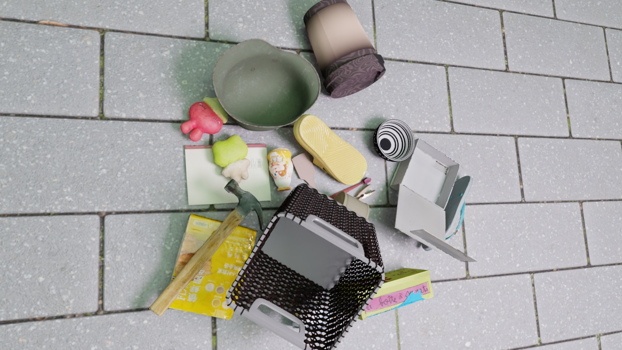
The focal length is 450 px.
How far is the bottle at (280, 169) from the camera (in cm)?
114.6
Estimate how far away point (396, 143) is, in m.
1.234
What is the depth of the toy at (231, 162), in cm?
110.5
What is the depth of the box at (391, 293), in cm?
116.6
